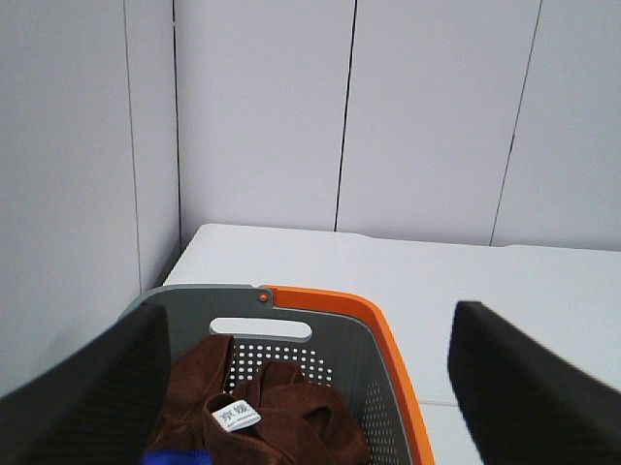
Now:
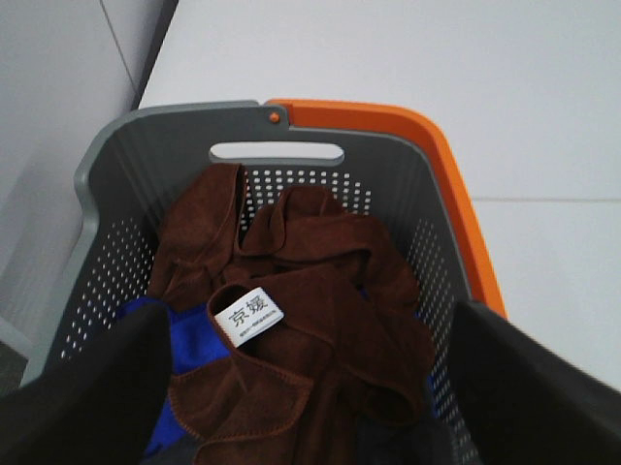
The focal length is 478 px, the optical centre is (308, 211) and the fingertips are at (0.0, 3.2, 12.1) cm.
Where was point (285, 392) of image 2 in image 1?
out of view
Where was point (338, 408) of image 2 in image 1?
out of view
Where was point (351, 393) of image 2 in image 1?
out of view
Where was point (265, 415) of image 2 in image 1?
out of view
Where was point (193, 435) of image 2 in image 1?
out of view
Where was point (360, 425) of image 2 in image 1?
out of view
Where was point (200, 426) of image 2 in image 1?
out of view
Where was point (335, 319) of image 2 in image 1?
[298, 446]
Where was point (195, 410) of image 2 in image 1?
out of view
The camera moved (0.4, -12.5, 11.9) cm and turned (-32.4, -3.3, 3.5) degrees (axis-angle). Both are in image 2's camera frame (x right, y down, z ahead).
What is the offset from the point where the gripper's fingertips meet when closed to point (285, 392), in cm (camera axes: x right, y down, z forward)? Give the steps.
Same point in image 1: out of view, so can't triangulate
Estimated depth ≈ 27.1 cm
Right of the camera = (x - centre x) · depth / focal length = (285 - 308) · 27.1 / 478 = -1.3 cm
Down from the camera = (y - centre y) · depth / focal length = (392 - 211) · 27.1 / 478 = 10.3 cm
Offset = (right, down, depth) - fingertips = (-1.3, 10.3, 27.1) - (0.0, 3.2, 12.1) = (-1.3, 7.1, 15.0) cm
Between the fingers? no
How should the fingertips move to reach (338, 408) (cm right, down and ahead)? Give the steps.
Same point in image 1: out of view, so can't triangulate
Estimated depth ≈ 30.9 cm
Right of the camera = (x - centre x) · depth / focal length = (338 - 308) · 30.9 / 478 = 1.9 cm
Down from the camera = (y - centre y) · depth / focal length = (408 - 211) · 30.9 / 478 = 12.7 cm
Offset = (right, down, depth) - fingertips = (1.9, 12.7, 30.9) - (0.0, 3.2, 12.1) = (1.9, 9.5, 18.8) cm
Between the fingers? no
